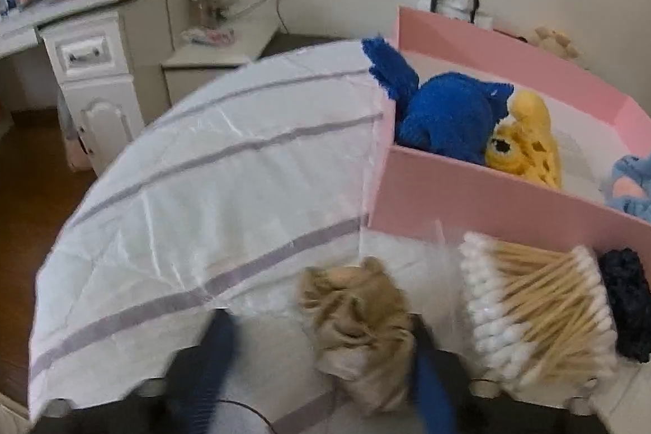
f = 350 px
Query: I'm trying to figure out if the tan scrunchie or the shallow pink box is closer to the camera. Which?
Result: the tan scrunchie
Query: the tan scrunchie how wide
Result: 3 centimetres
